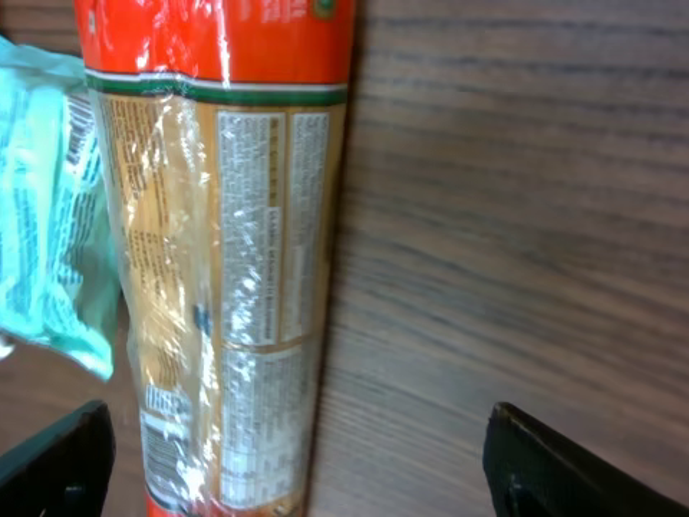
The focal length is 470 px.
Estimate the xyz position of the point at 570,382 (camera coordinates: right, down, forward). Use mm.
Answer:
(82, 45, 178)

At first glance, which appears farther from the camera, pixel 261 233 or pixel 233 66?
pixel 261 233

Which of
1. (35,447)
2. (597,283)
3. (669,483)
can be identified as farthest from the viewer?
(669,483)

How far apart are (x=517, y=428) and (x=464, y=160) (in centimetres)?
9.3

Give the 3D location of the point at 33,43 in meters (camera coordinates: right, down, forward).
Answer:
(-0.120, -0.083, 0.167)

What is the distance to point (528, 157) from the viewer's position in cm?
15.0

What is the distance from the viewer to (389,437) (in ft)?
0.68

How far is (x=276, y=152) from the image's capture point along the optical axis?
0.13 meters

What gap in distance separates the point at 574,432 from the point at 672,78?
0.415 feet

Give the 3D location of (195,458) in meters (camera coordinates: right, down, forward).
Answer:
(-0.058, 0.078, 0.177)

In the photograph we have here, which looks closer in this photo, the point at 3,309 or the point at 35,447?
the point at 35,447

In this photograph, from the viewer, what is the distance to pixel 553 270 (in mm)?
163

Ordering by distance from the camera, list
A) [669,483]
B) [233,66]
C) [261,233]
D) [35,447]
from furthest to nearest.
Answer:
[669,483] > [261,233] > [233,66] > [35,447]

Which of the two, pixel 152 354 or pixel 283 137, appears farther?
pixel 152 354

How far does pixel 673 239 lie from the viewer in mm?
151

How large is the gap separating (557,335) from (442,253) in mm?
50

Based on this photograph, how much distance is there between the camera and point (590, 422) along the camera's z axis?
183 mm

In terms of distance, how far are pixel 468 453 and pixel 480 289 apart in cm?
7.8

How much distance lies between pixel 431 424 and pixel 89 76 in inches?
7.11

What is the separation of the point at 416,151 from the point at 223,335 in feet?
0.29

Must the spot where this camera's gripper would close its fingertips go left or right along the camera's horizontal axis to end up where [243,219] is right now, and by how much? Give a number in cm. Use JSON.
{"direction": "left", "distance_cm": 2.0}

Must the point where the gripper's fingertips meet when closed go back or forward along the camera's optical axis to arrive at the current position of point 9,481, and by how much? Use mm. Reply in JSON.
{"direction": "back", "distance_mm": 36}

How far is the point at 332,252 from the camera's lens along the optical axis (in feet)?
0.58

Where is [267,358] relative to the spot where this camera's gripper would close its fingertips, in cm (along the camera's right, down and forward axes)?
(-1.6, 0.0, 6.3)

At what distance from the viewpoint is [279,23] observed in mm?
114

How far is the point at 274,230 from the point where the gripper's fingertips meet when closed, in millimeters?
62

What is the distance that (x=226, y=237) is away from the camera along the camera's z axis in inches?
5.36
